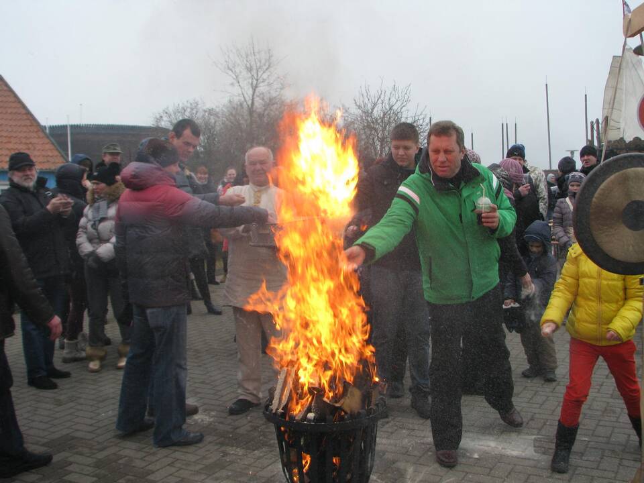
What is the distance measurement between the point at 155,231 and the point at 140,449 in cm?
169

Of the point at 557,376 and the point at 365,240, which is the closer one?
the point at 365,240

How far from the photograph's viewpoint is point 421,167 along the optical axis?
4.53 m

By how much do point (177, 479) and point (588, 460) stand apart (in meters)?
2.82

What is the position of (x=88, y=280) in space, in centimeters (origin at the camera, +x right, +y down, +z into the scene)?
(-265, 44, 714)

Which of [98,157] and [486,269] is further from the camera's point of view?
[98,157]

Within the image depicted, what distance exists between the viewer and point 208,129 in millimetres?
26406

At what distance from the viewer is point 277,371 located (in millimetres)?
6645

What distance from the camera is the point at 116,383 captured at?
6.60 metres

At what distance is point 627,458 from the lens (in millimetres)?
4332

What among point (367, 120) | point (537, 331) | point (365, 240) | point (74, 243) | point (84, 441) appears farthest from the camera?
point (367, 120)

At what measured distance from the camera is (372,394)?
3.50m

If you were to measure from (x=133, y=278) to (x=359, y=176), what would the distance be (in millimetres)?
2198

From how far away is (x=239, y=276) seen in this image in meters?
5.68

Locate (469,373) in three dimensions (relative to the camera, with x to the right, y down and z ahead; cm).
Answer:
(133, 120, 568)

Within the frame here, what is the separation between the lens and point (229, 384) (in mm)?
6504

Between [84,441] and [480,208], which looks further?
[84,441]

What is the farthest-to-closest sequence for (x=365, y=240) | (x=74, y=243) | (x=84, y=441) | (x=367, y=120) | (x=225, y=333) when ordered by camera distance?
(x=367, y=120)
(x=225, y=333)
(x=74, y=243)
(x=84, y=441)
(x=365, y=240)

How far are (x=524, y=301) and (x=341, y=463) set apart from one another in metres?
3.53

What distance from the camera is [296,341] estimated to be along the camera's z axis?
3941 mm

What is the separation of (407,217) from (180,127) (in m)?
2.57

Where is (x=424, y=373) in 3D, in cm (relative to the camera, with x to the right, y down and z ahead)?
(89, 114, 544)

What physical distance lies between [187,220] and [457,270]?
80.5 inches
